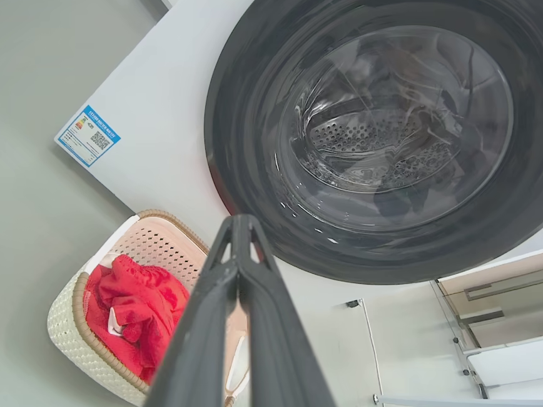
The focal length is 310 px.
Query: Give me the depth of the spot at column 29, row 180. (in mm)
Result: 463 mm
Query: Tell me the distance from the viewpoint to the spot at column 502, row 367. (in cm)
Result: 288.4 cm
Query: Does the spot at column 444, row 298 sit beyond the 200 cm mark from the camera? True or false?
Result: true
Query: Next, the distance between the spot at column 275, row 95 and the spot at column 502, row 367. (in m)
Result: 3.650 m
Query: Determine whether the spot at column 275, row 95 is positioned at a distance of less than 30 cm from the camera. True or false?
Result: false
